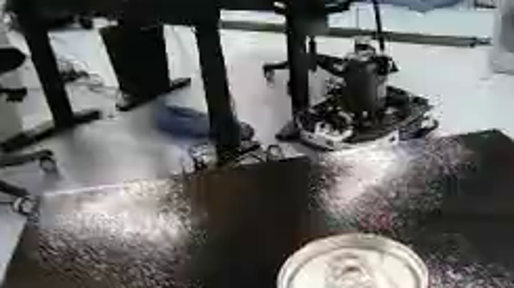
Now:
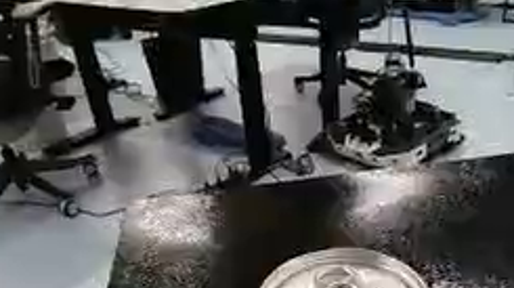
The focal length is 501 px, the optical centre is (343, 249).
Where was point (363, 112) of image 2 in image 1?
[334, 99]
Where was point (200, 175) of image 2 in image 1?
[164, 168]
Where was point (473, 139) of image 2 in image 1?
[446, 125]
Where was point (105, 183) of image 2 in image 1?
[64, 179]
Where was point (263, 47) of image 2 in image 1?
[228, 34]
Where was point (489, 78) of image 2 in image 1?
[462, 63]
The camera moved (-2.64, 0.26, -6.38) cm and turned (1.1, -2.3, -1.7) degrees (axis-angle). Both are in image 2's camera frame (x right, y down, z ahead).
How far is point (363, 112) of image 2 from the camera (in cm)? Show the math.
Same point in image 1: (334, 99)
Lens distortion: small
Corrected for the turn = (334, 99) rotated by (-1.1, 2.3, 1.7) degrees = (358, 109)
Parallax in x = 358 - 363 = -5 px, too small to triangulate
Depth ≈ 259.9 cm
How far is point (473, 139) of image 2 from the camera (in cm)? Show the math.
Same point in image 1: (446, 125)
Lens distortion: small
Corrected for the turn = (446, 125) rotated by (-1.1, 2.3, 1.7) degrees = (470, 137)
Parallax in x = 470 - 473 = -3 px, too small to triangulate
Depth ≈ 272.6 cm
